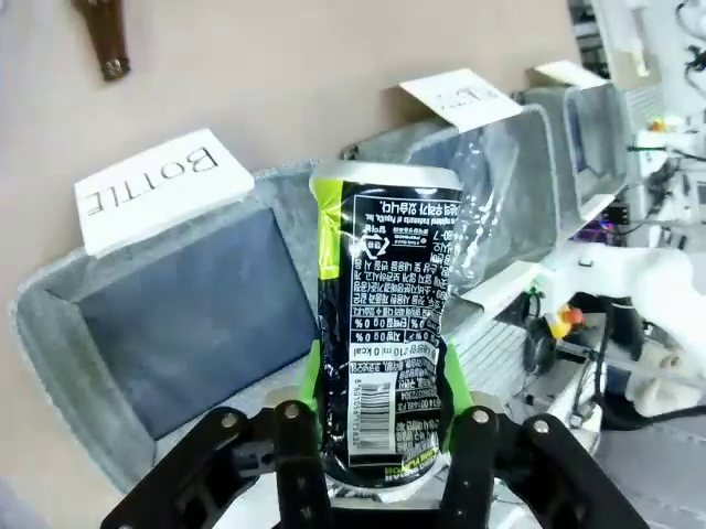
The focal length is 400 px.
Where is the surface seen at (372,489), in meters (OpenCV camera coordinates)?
(0.007, 0.075, 0.123)

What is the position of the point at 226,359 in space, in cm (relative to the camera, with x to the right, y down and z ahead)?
(-12.5, 8.9, 37.6)

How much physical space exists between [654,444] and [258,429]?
3.368 meters

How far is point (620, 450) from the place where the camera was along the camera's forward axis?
236.2cm

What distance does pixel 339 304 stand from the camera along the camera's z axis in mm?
119

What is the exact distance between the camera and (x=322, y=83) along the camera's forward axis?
1.294 ft

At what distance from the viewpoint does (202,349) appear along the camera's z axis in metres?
0.361

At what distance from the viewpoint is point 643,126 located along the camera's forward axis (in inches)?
59.31

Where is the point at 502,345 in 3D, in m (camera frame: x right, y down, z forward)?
(0.357, 0.180, 0.900)

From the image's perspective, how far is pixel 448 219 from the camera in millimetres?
115

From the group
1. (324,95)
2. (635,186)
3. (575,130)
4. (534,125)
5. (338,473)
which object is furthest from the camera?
(635,186)

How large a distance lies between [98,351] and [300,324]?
20.8 centimetres

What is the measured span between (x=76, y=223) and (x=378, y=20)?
39.9 cm

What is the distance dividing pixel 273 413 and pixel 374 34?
451mm

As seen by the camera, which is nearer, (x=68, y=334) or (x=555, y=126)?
(x=68, y=334)

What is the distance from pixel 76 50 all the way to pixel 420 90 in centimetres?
35.5

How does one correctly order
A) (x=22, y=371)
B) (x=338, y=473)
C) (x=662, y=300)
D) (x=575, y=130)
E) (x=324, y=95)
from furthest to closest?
1. (x=575, y=130)
2. (x=662, y=300)
3. (x=324, y=95)
4. (x=22, y=371)
5. (x=338, y=473)

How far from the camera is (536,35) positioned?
60.8cm

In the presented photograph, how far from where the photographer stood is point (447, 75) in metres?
0.443

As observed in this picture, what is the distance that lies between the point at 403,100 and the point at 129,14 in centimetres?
32.6

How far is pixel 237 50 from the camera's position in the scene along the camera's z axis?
0.337m

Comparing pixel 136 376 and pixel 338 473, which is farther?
pixel 136 376

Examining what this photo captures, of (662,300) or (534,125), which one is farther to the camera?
(662,300)
